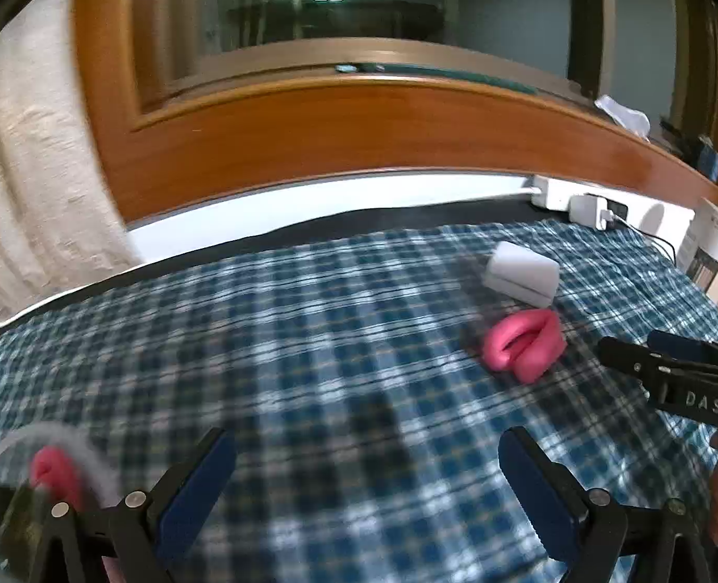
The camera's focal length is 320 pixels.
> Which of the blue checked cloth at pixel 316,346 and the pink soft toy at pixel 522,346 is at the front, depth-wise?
pink soft toy
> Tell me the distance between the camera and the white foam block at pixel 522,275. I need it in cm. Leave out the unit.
23.4
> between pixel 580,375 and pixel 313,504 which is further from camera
pixel 580,375
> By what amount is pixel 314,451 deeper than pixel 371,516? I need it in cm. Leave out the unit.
2.9
